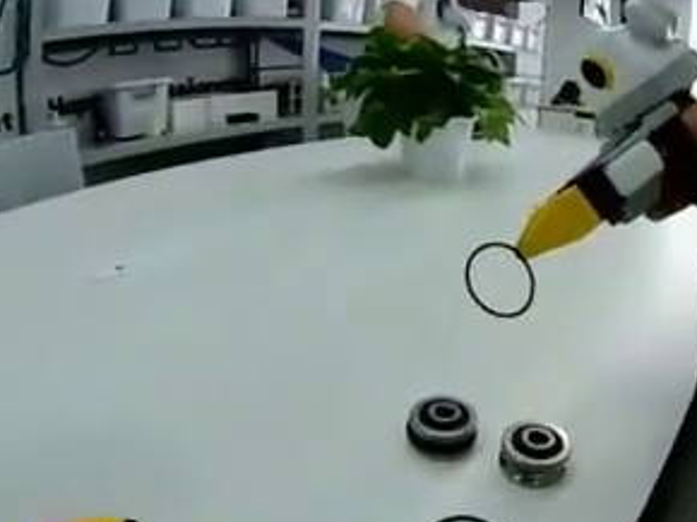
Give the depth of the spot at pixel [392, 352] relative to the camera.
around 400 millimetres
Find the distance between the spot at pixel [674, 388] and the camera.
around 323 millimetres
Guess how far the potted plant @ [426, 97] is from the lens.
around 913 millimetres
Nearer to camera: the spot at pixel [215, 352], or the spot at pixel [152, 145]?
the spot at pixel [215, 352]
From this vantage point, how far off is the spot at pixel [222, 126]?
around 2495 millimetres
